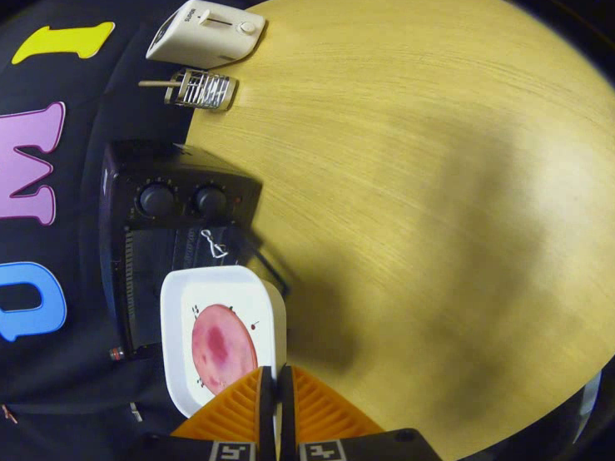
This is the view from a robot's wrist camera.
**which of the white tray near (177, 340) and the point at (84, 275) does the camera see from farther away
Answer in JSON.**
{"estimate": "point at (84, 275)"}

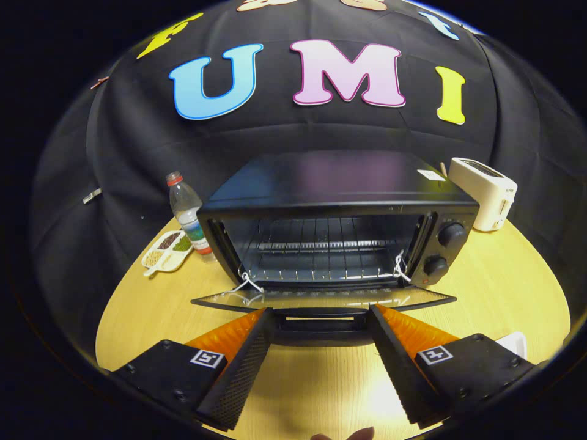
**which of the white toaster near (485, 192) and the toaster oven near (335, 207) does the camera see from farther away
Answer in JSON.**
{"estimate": "white toaster"}

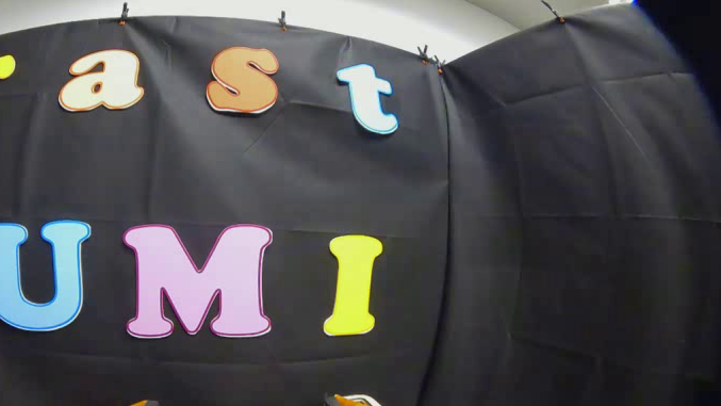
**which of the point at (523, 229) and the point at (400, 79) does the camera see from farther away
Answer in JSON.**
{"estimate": "point at (400, 79)"}

